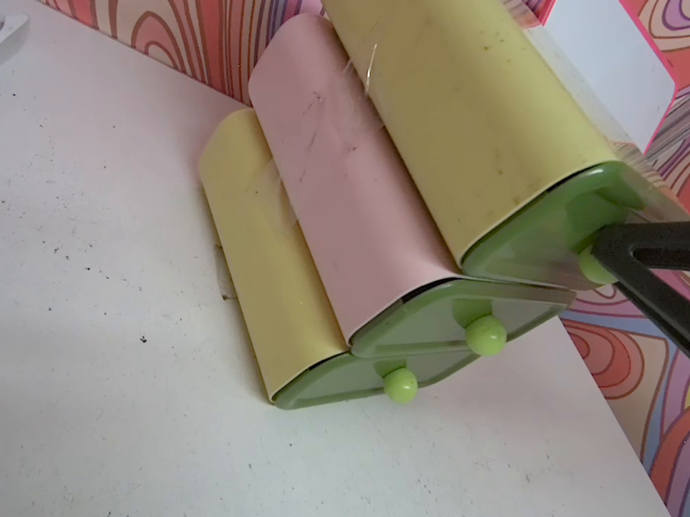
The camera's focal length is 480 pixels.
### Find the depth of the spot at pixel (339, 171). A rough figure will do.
10 inches

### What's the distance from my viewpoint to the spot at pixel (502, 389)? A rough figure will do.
21 inches

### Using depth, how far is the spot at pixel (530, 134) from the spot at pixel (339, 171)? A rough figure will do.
4 inches

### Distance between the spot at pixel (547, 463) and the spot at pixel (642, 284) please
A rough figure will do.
13 inches

